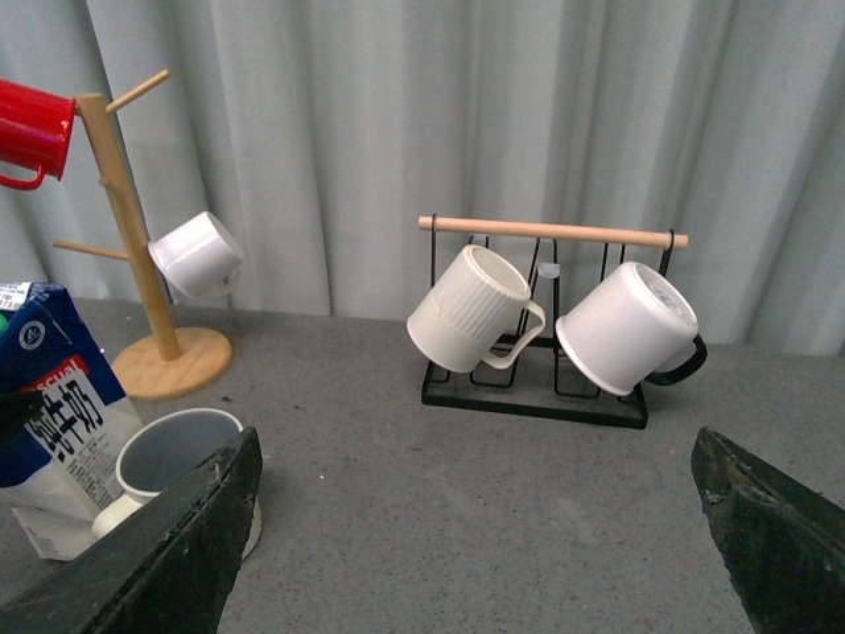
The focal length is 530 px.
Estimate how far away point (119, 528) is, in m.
0.07
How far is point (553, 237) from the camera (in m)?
0.50
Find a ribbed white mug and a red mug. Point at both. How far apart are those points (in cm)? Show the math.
Ribbed white mug: pixel (469, 311), depth ≈ 46.5 cm
Red mug: pixel (33, 132), depth ≈ 41.9 cm
Gap in the image plane ≈ 38.2 cm
Depth gap = 46.5 - 41.9 = 4.6 cm
Total distance = √(gap in the image plane² + depth gap²) = √(38.2² + 4.6²) = 38.5 cm
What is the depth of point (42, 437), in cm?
32.3
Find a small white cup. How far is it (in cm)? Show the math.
Location: (200, 255)
Opposite edges: (168, 281), (234, 241)
Span in the image = √((234 - 168)² + (281 - 241)²) = 77 px
True span ≈ 7.6 cm
Distance = focal length · true span / span in the image = 530 · 7.6 / 77 = 52.3 cm
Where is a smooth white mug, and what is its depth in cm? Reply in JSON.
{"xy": [633, 332], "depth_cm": 43.5}
